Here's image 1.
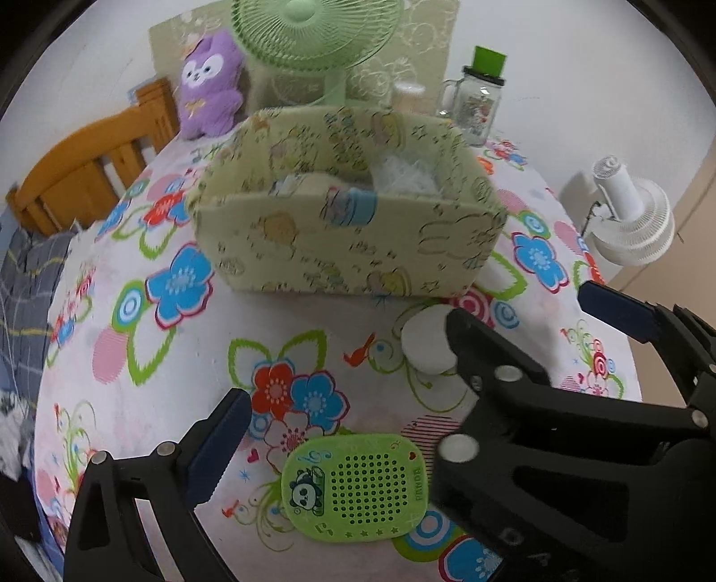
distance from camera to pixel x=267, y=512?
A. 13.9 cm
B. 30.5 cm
A
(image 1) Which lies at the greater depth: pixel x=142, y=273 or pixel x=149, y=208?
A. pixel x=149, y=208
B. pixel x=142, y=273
A
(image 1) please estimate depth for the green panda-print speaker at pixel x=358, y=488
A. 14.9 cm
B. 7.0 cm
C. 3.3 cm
A
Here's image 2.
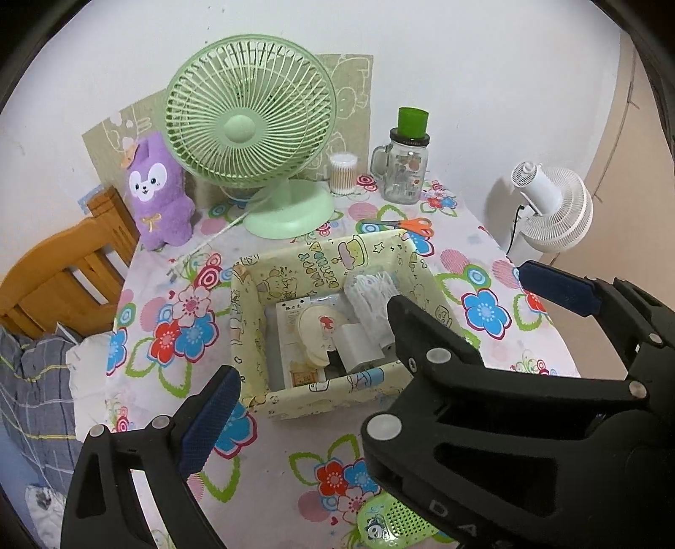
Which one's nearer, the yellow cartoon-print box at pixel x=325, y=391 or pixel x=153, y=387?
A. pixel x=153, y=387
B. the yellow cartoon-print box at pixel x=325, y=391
B
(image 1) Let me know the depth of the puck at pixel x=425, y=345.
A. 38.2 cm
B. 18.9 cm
B
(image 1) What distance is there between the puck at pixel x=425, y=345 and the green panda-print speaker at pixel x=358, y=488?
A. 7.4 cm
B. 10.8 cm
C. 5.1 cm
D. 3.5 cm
B
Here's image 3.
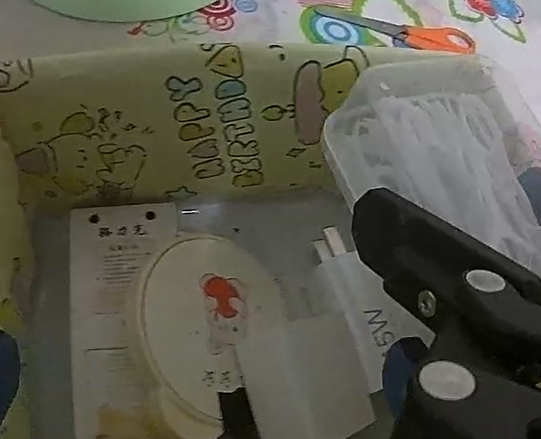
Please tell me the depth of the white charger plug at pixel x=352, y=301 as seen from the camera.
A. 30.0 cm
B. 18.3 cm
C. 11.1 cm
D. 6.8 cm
B
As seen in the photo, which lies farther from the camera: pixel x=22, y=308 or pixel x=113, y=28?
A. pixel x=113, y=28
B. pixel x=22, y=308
A
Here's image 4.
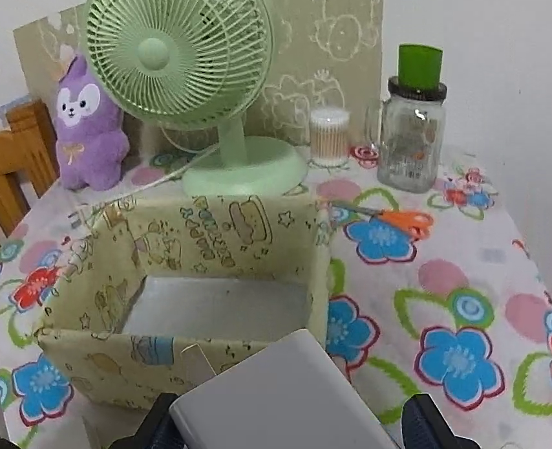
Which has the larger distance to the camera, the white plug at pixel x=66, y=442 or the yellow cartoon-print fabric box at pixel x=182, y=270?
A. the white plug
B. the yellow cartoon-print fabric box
B
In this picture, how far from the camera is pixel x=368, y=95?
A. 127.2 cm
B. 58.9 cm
B
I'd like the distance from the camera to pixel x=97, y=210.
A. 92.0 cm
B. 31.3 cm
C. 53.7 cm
C
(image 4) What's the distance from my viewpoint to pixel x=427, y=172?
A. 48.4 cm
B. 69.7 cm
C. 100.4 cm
A
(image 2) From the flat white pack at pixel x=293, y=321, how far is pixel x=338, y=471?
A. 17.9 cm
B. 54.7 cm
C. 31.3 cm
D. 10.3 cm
A
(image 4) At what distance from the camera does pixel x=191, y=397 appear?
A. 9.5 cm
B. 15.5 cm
A
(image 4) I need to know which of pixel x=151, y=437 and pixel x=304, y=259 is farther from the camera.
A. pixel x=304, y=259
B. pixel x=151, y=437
A
